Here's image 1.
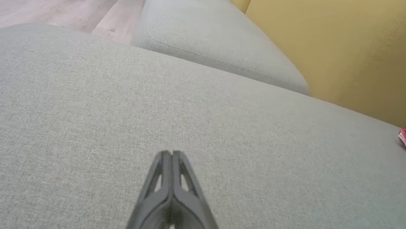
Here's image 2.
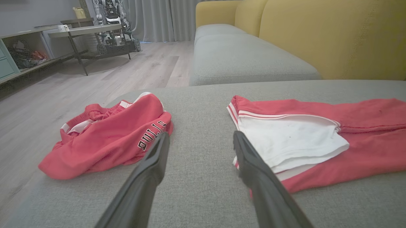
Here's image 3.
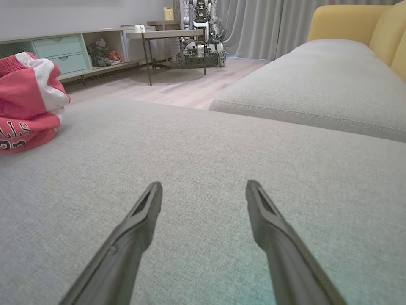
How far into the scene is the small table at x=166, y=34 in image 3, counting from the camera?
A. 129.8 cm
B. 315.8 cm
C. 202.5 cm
C
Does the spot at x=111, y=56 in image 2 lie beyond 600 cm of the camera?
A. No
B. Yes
A
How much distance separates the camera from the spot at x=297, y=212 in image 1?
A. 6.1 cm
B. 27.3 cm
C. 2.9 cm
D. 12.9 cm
B
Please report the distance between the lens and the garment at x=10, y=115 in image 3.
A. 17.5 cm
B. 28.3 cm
B
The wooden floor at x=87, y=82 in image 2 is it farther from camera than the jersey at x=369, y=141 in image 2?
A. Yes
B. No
A
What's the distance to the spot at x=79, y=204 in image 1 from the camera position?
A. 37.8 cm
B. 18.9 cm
B
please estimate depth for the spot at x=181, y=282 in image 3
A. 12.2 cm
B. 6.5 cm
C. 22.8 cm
A
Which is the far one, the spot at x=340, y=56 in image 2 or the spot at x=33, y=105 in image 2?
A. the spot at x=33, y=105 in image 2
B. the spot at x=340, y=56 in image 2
A
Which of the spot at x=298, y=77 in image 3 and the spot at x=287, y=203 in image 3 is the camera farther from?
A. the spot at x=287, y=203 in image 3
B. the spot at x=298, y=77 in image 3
B
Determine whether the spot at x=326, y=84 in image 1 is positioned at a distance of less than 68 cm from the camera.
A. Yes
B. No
B
